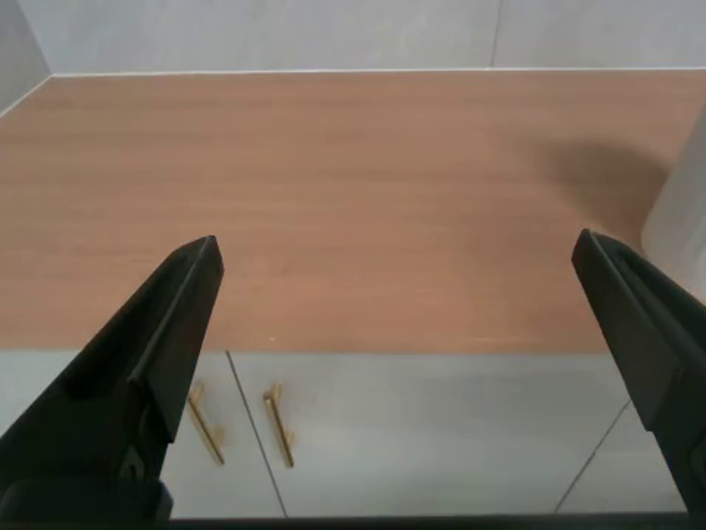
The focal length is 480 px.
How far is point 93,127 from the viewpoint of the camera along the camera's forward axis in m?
0.696

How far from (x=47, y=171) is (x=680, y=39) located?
97.3 cm

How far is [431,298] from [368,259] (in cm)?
7.6

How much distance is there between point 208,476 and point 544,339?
469 mm

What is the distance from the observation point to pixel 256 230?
0.503 m

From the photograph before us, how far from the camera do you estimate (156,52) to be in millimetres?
816

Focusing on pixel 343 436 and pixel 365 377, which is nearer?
pixel 365 377

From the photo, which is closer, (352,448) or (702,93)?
(352,448)

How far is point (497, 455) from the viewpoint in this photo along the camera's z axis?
550mm

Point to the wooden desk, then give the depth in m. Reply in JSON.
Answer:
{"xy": [337, 192], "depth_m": 0.550}

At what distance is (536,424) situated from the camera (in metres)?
0.487

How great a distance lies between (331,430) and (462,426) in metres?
0.137

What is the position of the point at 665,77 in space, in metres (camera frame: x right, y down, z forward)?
(0.524, -0.314, 0.774)

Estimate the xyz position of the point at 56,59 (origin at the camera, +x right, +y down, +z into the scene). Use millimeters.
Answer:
(-514, -357, 833)

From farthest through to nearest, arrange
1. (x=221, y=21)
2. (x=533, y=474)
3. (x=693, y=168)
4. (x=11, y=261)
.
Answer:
(x=221, y=21) → (x=533, y=474) → (x=11, y=261) → (x=693, y=168)

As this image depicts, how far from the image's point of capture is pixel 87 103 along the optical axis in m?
0.756

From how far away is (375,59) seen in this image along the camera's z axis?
0.809m

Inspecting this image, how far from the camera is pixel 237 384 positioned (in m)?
0.429
